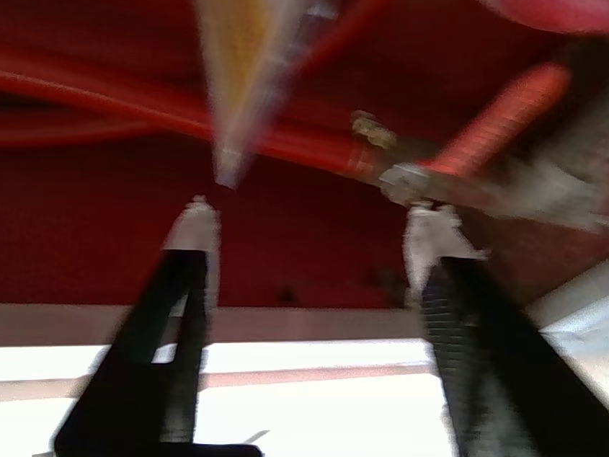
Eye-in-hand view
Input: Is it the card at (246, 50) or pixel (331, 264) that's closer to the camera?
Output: Pretty sure it's the card at (246, 50).
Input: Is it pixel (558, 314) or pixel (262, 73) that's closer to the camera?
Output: Pretty sure it's pixel (262, 73).
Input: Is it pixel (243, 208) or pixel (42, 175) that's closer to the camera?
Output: Pretty sure it's pixel (42, 175).
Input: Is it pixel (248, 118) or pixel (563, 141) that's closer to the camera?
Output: Pretty sure it's pixel (248, 118).
